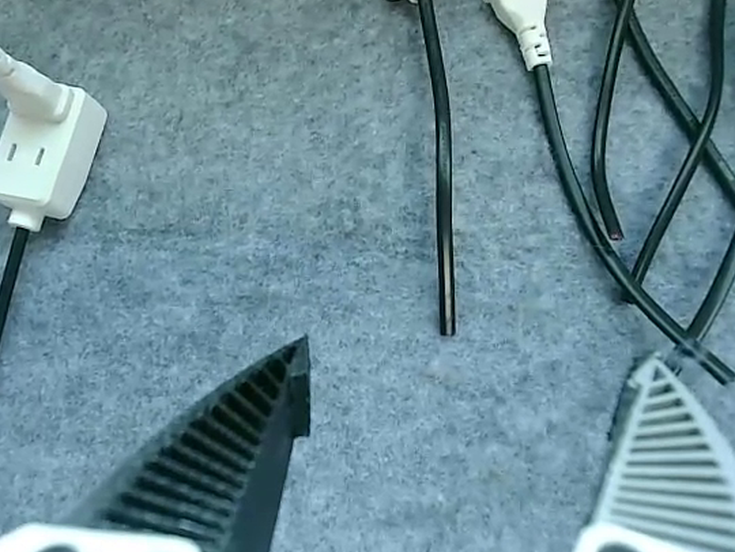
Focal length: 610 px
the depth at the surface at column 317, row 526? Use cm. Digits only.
19.9
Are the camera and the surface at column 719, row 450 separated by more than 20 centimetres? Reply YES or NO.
NO
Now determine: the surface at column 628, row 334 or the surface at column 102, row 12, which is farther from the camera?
surface at column 102, row 12
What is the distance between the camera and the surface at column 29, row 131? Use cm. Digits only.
22.5
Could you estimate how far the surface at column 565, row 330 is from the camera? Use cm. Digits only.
20.9
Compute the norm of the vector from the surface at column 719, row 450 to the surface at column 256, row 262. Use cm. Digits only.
16.2
